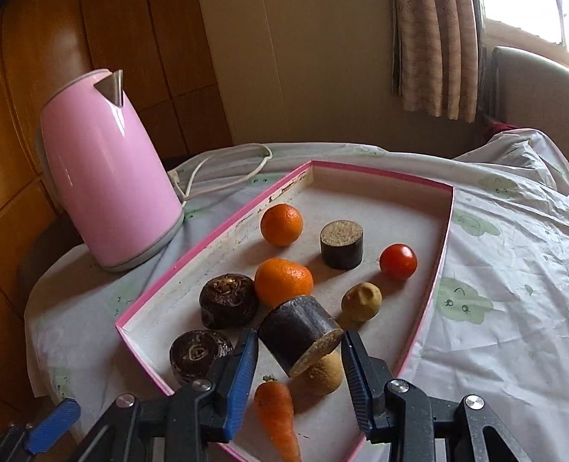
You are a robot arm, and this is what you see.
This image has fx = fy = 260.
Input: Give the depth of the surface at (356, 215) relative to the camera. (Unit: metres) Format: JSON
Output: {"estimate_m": 0.270}
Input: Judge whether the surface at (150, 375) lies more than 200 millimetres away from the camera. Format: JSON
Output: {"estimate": false}
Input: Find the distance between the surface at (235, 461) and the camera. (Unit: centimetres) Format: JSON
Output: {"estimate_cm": 10.2}
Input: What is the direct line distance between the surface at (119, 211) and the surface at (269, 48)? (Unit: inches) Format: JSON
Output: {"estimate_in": 52.6}
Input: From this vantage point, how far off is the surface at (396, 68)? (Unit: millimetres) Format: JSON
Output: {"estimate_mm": 886}
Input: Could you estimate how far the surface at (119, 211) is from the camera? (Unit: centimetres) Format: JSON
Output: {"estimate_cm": 24.9}
